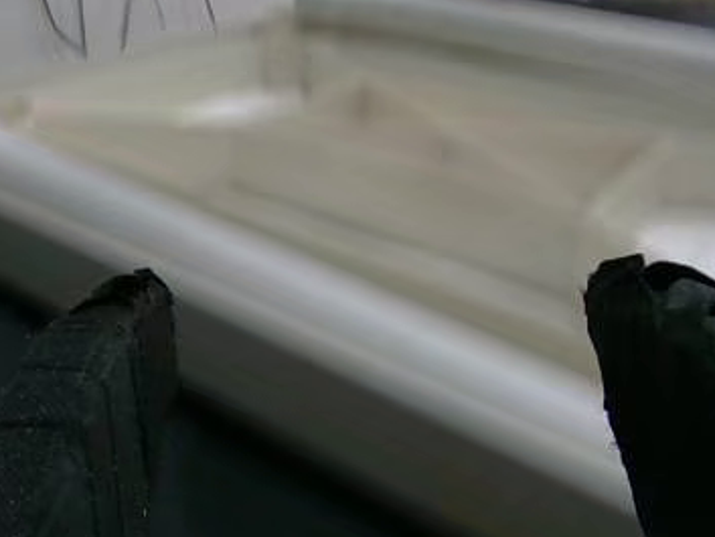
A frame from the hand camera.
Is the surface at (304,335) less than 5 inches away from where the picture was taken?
No

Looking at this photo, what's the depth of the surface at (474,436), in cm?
Approximately 17.3 centimetres.

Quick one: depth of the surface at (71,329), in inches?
Maybe 3.4 inches.

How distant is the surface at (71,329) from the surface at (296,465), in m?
0.125 metres

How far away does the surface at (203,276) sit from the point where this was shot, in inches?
Estimated at 8.8 inches.

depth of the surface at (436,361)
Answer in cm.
The camera is 19.3 centimetres from the surface at (436,361).

